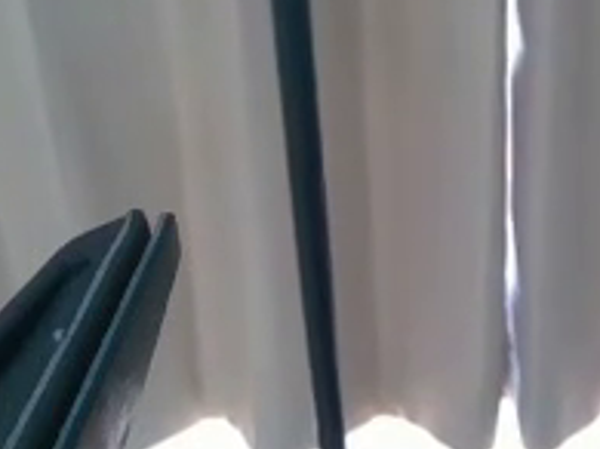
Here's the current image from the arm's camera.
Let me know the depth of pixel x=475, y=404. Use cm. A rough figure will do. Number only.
104

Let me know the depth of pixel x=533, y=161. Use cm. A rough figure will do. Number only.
90

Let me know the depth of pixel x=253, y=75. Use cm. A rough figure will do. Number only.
89

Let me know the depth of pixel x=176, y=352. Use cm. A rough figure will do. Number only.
112

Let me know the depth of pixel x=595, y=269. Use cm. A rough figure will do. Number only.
95

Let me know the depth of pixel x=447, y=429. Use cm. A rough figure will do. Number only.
106

